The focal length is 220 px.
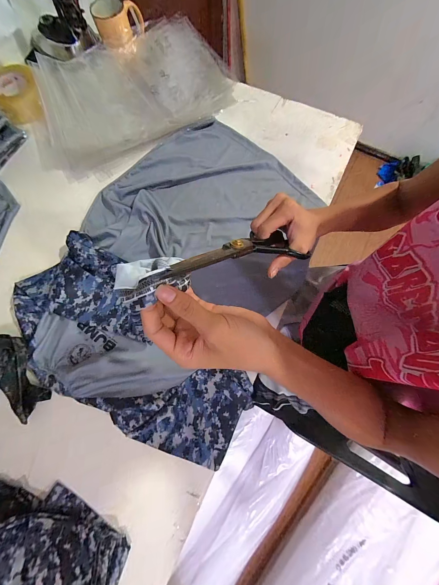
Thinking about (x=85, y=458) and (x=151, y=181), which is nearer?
(x=85, y=458)

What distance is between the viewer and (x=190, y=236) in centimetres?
47.7

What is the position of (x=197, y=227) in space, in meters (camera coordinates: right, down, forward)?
(-0.048, -0.142, 0.482)

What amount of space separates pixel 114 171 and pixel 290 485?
1.410 meters

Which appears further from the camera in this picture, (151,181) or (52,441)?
(151,181)

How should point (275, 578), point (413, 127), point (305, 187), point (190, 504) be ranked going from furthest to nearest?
1. point (413, 127)
2. point (275, 578)
3. point (305, 187)
4. point (190, 504)

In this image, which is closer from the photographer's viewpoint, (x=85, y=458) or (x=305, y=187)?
(x=85, y=458)

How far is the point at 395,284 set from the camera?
0.285m

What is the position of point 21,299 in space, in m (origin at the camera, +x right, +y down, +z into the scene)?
(-0.387, 0.014, 0.428)

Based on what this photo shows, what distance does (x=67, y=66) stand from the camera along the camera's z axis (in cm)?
51.7

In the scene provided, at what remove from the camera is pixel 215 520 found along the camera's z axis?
93.5cm

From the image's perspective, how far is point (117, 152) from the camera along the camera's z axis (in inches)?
19.66

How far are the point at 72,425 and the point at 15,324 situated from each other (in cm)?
23.7

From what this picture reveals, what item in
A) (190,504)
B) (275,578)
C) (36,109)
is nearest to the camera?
(190,504)

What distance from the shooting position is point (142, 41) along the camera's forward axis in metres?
0.539

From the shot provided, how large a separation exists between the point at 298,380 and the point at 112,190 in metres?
0.534

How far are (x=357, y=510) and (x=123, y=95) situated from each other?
1.653 metres

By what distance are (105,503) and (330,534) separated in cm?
108.2

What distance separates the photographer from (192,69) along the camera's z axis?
1.672ft

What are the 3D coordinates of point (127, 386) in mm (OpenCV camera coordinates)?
(-164, 168, 391)

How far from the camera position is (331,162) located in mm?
505

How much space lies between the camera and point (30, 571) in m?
0.322

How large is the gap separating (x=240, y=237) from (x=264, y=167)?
184 mm
